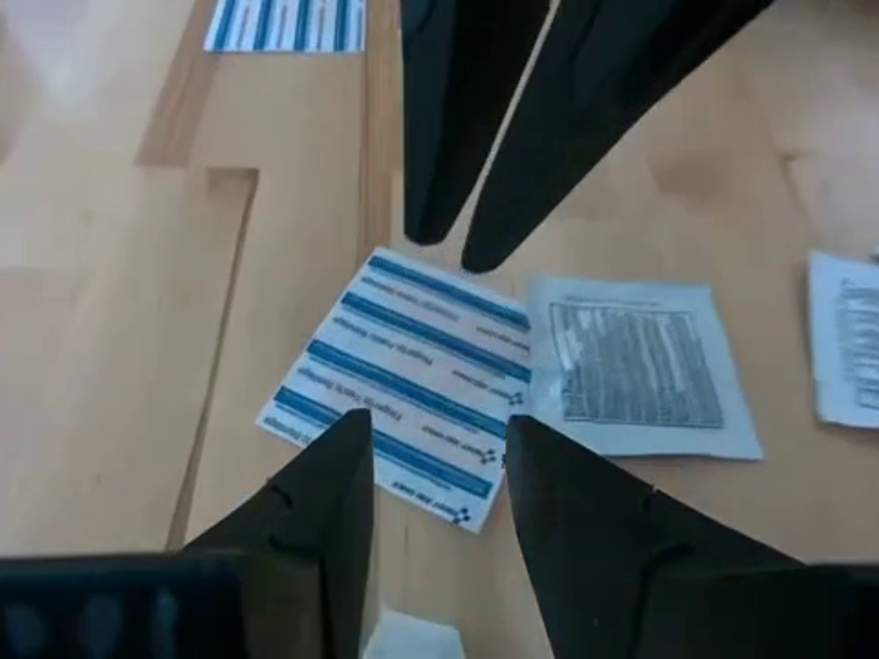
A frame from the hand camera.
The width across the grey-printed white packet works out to 5.5 centimetres.
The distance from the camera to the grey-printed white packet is 15.5 centimetres.
